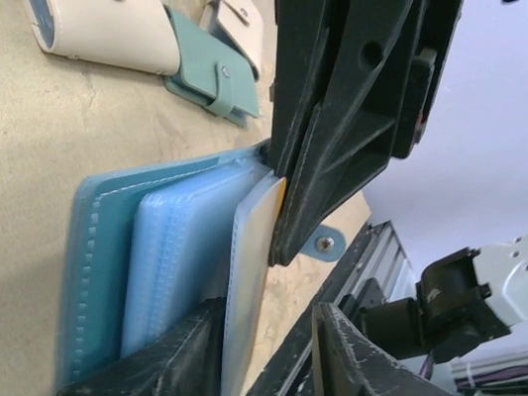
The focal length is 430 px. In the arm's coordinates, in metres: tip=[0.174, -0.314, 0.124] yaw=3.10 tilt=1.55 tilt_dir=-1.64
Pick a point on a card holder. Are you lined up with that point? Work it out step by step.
Card holder: pixel (109, 32)
Where the gripper would land if lowered straight down: (78, 383)
Gap right in the picture ≈ -0.070 m (measured parallel to the ground, though from here the point appears right of the landing spot)
Gap up in the picture ≈ 0.194 m
Picture right, in the arm's axes = (cos(yaw), sin(yaw)) = (cos(3.10), sin(3.10)) = (-0.999, 0.042)
Picture up, in the arm's axes = (-sin(yaw), cos(yaw)) = (-0.042, -0.999)
Move = gap right × picture right + gap up × picture up = -0.070 × (-0.999, 0.042) + 0.194 × (-0.042, -0.999) = (0.062, -0.197) m
Goal = tip + move = (0.174, -0.314) + (0.062, -0.197) = (0.236, -0.511) m
Distance to move = √(0.062² + (-0.197)²) = 0.207 m
Lined up (within 0.02 m)? 0.207 ≥ 0.02, so no
